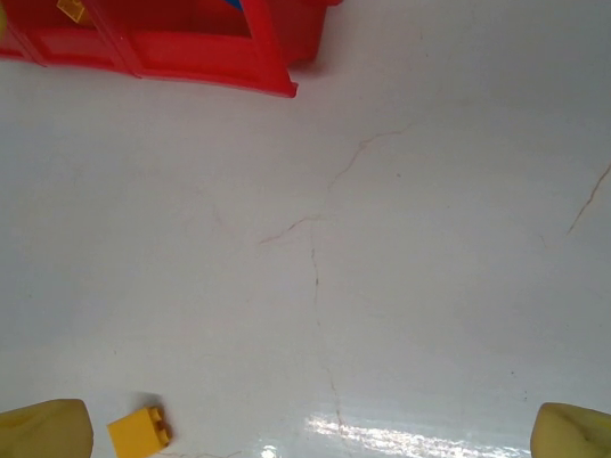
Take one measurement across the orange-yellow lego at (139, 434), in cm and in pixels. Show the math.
Physical size ≈ 3.1 cm
Edges: (130, 415), (150, 456)
Size in the image = √((150 - 130)² + (456 - 415)²) = 46 px
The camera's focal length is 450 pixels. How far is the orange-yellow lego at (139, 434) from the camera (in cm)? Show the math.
Depth = focal length · physical size / size in the image = 450 · 3.1 / 46 = 30.3 cm
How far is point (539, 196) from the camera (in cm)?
18.4
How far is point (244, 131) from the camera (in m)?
0.270
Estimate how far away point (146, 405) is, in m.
0.332
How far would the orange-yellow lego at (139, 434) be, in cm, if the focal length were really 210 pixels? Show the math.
Depth = focal length · physical size / size in the image = 210 · 3.1 / 46 = 14.2 cm
